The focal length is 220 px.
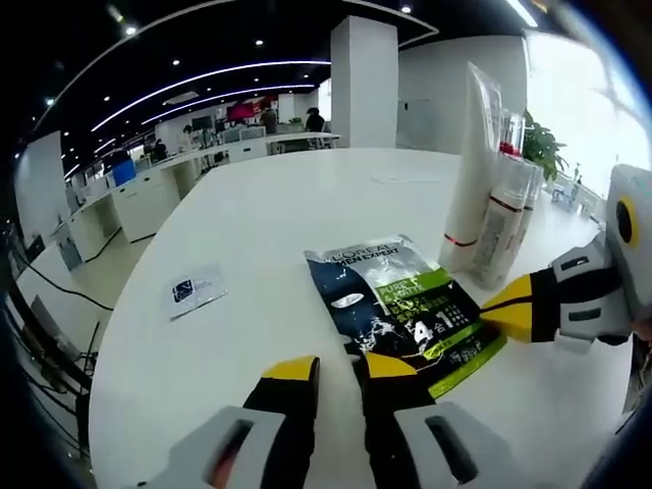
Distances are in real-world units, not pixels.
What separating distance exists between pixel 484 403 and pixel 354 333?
0.109 meters

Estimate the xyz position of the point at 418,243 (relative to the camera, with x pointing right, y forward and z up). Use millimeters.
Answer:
(94, 232, 15)

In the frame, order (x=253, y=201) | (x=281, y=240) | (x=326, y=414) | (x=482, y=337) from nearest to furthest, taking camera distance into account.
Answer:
(x=326, y=414), (x=482, y=337), (x=281, y=240), (x=253, y=201)

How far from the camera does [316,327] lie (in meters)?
0.139

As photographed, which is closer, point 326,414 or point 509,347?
point 326,414

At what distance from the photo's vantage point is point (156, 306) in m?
0.127

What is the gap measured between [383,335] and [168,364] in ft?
0.477

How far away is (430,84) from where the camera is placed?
7.303 ft

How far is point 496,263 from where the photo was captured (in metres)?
0.157

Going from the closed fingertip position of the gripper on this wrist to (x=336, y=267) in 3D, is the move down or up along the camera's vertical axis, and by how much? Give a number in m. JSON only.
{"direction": "up", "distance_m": 0.042}

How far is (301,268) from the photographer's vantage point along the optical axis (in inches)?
7.19

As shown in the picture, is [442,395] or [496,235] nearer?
[442,395]

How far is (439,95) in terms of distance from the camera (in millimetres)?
2174

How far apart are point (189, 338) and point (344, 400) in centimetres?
10.9

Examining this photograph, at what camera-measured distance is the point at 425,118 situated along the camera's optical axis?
2.555m

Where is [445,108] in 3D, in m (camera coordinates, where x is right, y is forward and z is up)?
(1.538, 2.171, 2.072)

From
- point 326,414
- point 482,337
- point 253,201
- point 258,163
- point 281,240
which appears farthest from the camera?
point 258,163

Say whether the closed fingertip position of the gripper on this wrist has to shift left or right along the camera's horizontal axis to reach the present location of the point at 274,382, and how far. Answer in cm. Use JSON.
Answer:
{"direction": "left", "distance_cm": 2.4}

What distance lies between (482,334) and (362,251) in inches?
4.97

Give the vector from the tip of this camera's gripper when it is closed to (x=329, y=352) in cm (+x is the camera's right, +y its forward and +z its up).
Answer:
(-0.1, 0.1, -0.9)

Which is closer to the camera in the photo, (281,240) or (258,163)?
(281,240)

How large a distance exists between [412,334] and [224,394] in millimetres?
123

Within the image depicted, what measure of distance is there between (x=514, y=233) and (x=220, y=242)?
0.911 feet

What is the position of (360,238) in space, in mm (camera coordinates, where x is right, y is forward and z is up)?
(26, 227, 20)

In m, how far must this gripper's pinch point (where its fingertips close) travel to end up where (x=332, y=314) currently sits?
0.022

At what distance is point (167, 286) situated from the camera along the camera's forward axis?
0.145m

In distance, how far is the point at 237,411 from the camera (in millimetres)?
56
